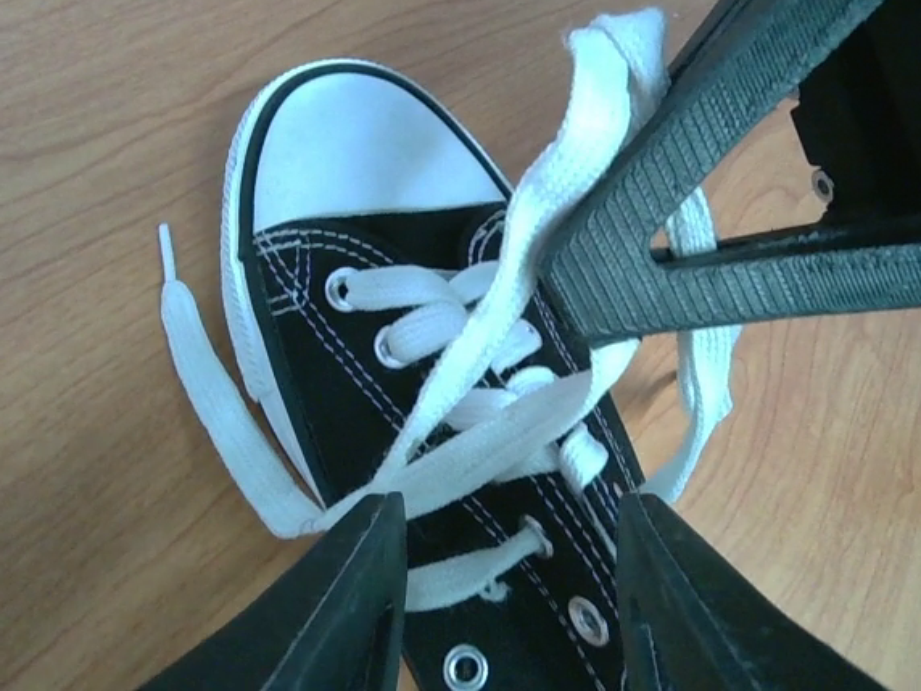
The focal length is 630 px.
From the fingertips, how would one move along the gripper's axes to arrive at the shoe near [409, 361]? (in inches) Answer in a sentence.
Shift 0.9 in left, 0.1 in up and 1.8 in forward.
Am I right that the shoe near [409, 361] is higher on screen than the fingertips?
Yes.
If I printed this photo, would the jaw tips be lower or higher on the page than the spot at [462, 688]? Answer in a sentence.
The jaw tips are higher in the photo.
